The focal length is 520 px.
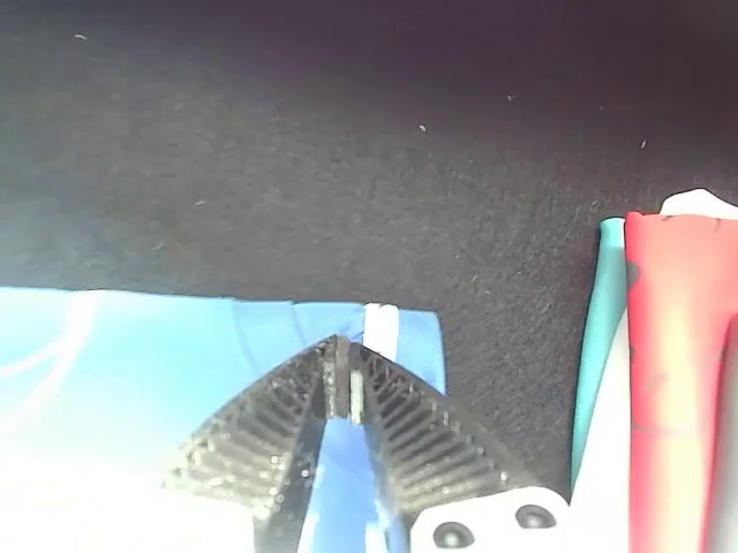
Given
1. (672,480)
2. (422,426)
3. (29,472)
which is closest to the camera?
(422,426)

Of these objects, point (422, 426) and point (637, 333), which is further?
point (637, 333)

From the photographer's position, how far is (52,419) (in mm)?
189

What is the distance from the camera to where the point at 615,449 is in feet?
0.554

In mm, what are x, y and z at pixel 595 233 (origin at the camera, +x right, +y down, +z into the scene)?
(92, -14, 211)

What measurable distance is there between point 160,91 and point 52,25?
53 millimetres

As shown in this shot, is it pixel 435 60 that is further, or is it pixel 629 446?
pixel 435 60

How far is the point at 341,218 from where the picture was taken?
0.690 feet

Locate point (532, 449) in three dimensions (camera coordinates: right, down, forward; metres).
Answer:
(0.065, 0.070, 0.204)

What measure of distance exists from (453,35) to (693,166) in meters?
0.111

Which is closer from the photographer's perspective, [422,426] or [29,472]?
[422,426]

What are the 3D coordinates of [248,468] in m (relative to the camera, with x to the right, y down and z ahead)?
(-0.020, 0.034, 0.090)

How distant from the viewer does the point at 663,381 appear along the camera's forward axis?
0.500 ft

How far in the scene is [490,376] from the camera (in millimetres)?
206

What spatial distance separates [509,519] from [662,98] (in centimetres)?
20.3

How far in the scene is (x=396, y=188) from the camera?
0.211m

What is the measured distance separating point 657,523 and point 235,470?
0.402 ft

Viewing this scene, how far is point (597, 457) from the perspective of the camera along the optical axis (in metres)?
0.177

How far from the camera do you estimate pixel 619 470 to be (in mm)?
164

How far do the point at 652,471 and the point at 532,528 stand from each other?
9.6cm

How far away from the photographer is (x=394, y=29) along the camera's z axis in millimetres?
217

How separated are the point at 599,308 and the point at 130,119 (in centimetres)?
19.9

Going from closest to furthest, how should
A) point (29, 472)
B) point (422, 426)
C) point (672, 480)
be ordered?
point (422, 426), point (672, 480), point (29, 472)
